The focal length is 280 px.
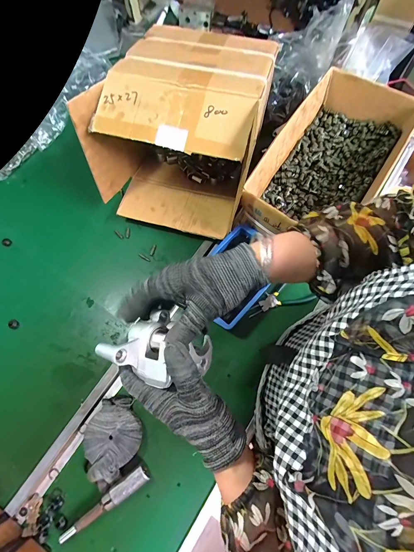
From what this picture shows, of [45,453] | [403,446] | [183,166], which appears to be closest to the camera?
[403,446]

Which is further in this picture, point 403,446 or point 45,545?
point 45,545

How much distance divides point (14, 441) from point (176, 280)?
0.535 meters

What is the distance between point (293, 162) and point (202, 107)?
29.1 cm

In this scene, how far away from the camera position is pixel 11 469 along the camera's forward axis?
516 mm

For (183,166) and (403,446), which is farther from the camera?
(183,166)

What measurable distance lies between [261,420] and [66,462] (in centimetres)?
39.1

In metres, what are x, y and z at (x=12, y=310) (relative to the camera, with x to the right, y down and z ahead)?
(-0.436, 0.078, 0.617)

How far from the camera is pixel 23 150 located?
29.65 inches

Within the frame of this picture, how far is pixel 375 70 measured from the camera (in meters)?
0.751

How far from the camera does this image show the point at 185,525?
1.581 feet

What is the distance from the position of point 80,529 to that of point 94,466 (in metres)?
0.095

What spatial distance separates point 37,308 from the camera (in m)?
0.619

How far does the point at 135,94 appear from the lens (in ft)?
1.594

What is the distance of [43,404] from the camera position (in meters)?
0.561

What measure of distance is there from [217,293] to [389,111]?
0.678 metres

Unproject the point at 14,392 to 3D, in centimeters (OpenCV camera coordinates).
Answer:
(-39.6, 24.0, 56.6)

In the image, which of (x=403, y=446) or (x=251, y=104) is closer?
(x=403, y=446)

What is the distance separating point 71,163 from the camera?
0.762m

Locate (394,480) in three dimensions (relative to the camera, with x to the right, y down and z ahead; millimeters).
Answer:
(107, 117, 158)

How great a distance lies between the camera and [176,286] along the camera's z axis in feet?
0.880

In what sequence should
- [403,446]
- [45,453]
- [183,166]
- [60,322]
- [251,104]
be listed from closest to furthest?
[403,446] → [251,104] → [45,453] → [60,322] → [183,166]

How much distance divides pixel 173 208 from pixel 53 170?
0.389 m
